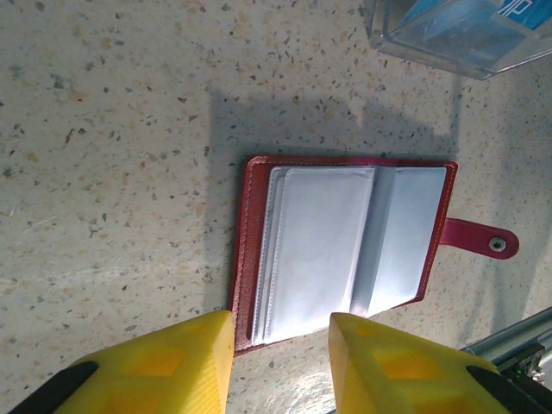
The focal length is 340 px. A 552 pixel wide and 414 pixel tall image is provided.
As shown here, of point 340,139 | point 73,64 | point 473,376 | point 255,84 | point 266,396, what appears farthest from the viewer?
point 266,396

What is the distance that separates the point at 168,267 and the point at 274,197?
55mm

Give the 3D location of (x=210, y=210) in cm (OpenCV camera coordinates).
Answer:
(-2.8, 0.2, 14.6)

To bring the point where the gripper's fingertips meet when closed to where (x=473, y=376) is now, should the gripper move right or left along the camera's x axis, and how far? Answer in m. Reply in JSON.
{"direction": "right", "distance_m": 0.034}

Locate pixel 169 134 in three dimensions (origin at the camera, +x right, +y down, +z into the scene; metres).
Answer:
(-0.041, -0.027, 0.128)

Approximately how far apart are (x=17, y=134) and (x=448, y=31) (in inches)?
7.43

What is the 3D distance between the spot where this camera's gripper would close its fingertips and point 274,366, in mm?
121

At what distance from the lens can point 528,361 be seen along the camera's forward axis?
428 mm

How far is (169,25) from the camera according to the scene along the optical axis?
11.6 cm

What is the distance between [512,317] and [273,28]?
0.42 meters

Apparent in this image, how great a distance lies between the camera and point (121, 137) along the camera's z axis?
119 millimetres

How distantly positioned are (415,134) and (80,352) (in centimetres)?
20.1

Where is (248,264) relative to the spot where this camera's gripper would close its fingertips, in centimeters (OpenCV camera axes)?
(-1.4, -0.7, 6.4)

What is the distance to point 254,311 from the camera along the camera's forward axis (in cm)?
16.7

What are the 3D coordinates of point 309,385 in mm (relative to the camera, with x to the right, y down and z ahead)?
(22, 119, 222)

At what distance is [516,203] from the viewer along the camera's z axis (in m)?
0.30

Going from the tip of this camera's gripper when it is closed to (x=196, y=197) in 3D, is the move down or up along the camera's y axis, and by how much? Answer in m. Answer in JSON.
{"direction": "up", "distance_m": 0.038}

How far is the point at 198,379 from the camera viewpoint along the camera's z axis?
0.06 m

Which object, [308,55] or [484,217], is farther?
[484,217]

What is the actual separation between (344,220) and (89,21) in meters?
0.14

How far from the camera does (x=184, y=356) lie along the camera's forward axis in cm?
6.7

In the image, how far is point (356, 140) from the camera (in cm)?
17.7

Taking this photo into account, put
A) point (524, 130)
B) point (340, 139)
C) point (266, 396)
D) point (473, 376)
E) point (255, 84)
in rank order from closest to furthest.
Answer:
point (473, 376) → point (255, 84) → point (340, 139) → point (266, 396) → point (524, 130)

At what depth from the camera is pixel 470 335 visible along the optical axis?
13.21 inches

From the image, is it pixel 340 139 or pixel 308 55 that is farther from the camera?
pixel 340 139

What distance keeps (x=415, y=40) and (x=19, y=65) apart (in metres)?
0.16
